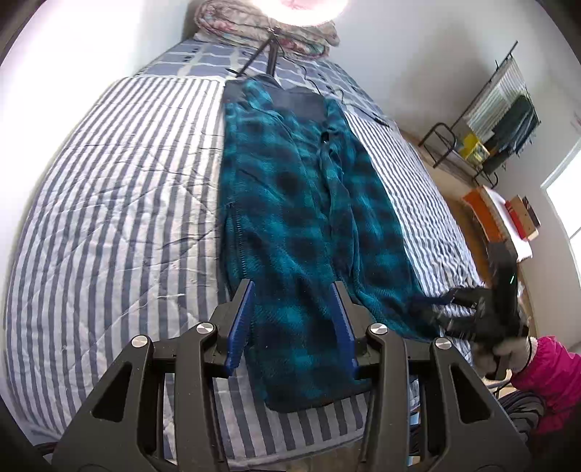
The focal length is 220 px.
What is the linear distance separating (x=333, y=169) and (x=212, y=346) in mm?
334

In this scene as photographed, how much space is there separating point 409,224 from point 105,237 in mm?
523

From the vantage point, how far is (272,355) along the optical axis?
18.2 cm

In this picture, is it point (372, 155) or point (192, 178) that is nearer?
point (192, 178)

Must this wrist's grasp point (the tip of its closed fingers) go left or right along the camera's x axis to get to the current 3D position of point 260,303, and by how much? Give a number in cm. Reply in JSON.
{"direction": "left", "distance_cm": 2.9}

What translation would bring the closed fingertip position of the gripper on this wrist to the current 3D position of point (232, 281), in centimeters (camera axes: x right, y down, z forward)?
(-5.9, 1.9, 8.7)

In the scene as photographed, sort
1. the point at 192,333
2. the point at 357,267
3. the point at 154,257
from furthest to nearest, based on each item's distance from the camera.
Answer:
the point at 357,267 > the point at 154,257 > the point at 192,333

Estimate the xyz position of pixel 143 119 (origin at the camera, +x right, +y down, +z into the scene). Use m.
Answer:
(-0.280, -0.207, 0.321)

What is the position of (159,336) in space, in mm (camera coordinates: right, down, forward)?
(-133, 109, 179)

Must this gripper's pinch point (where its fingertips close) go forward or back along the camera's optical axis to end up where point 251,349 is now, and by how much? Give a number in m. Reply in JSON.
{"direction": "forward", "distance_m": 0.053}

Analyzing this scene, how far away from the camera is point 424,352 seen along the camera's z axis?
2.58 inches

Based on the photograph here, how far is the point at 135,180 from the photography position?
0.836ft

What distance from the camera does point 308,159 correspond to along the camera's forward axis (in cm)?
38.1

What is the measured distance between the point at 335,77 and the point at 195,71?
78.2 centimetres

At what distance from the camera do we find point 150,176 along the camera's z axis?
0.268 m

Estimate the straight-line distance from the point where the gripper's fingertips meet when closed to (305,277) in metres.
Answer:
0.113

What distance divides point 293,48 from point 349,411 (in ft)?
4.426

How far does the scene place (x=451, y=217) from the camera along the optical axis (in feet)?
1.788

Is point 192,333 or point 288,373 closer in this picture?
point 192,333

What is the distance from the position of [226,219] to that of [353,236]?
165 mm

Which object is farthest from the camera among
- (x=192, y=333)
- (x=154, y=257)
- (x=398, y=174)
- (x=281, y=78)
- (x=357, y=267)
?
(x=281, y=78)

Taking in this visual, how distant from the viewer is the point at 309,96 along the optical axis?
1.777 ft

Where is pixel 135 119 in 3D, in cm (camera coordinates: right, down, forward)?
(-29.7, -20.8, 31.3)

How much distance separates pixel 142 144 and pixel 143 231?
17.1 centimetres

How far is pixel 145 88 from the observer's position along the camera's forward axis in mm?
374

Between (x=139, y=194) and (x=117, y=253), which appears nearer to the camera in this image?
(x=117, y=253)

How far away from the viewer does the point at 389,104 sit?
5.542 feet
